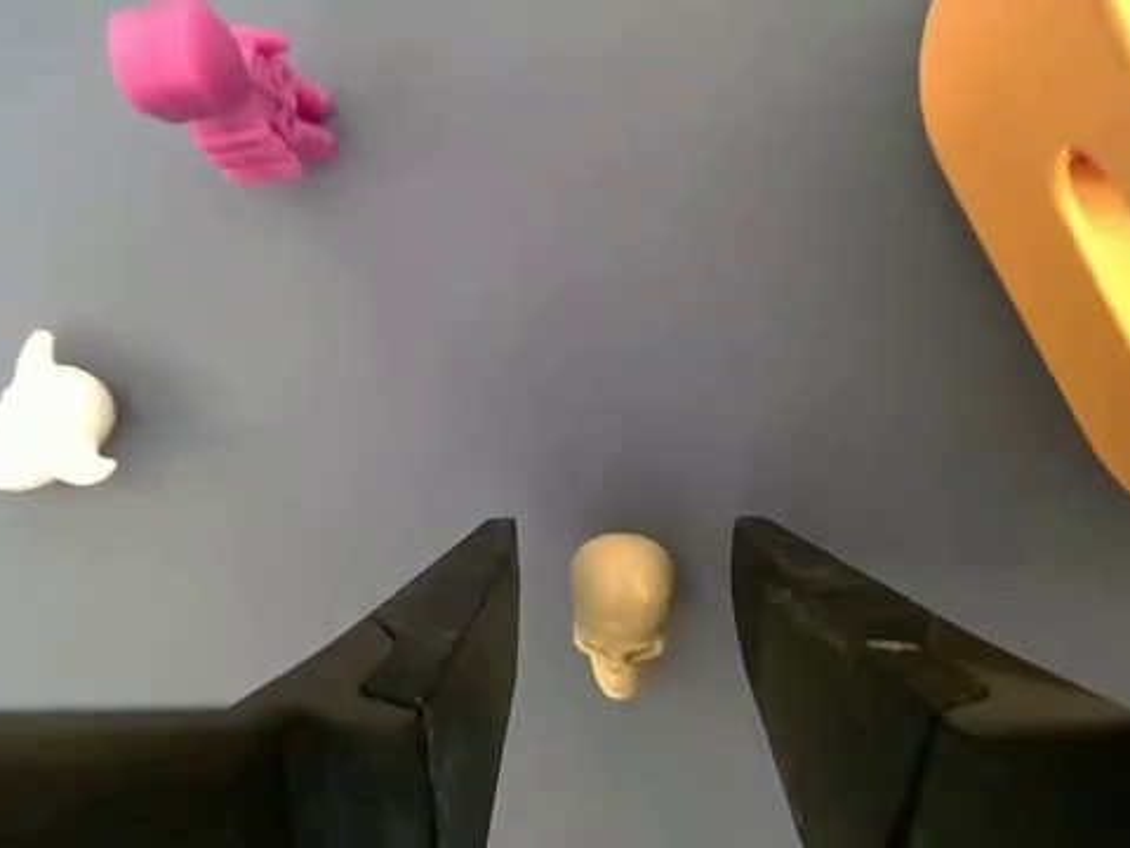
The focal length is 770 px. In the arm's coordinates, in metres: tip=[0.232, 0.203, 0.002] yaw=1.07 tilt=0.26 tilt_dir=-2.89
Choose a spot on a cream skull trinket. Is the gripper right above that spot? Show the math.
Cream skull trinket: pixel (620, 615)
Where the gripper would land: (634, 554)
Error right in the image ~ -0.001 m
Error up in the image ~ -0.007 m
Image right, in the arm's axes = (cos(yaw), sin(yaw)) = (cos(1.07), sin(1.07)) = (0.480, 0.877)
Image up, in the arm's axes = (-sin(yaw), cos(yaw)) = (-0.877, 0.480)
Move = error right * image right + error up * image up = -0.001 * (0.480, 0.877) + (-0.007) * (-0.877, 0.480) = (0.006, -0.004) m
Target = tip + move = (0.232, 0.203) + (0.006, -0.004) = (0.238, 0.199) m
Length of the move = sqrt(0.006**2 + (-0.004)**2) = 0.007 m
Lined up (within 0.02 m)? 0.007 < 0.02, so yes
